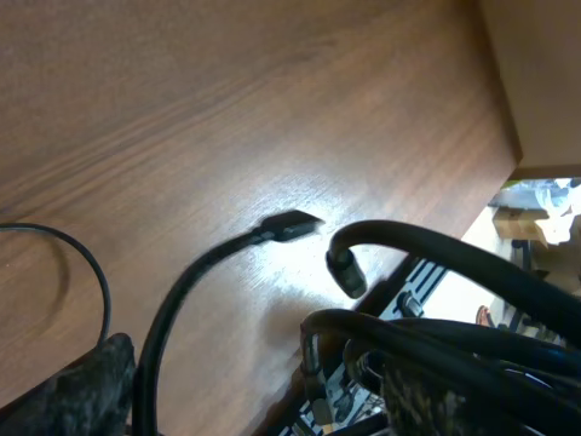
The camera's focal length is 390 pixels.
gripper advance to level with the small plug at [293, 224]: 0.34 m.
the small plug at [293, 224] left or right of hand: Right.
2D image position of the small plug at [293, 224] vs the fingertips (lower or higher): Higher.
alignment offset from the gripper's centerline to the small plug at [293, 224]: Right 0.03 m and down 0.14 m.
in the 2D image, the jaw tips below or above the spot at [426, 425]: Above.
